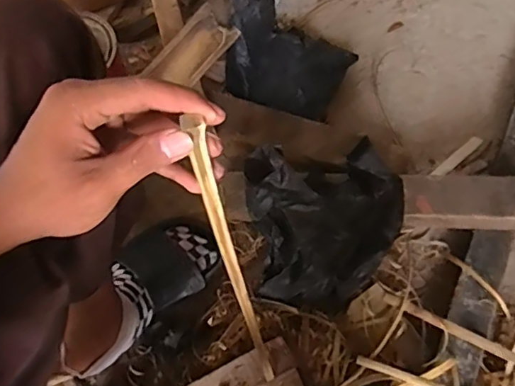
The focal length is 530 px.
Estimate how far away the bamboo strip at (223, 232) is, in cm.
43.7
